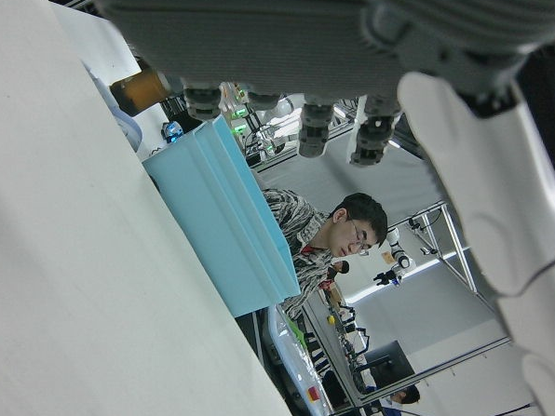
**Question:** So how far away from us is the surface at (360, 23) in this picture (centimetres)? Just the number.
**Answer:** 7.2

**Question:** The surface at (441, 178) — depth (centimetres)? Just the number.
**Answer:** 8.1

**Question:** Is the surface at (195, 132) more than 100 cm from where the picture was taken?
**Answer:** No.

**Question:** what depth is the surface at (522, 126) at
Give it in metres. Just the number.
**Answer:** 0.071

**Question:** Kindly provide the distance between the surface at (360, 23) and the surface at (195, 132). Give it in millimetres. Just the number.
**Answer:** 477

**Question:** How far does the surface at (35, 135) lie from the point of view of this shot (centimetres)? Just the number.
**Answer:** 29.7

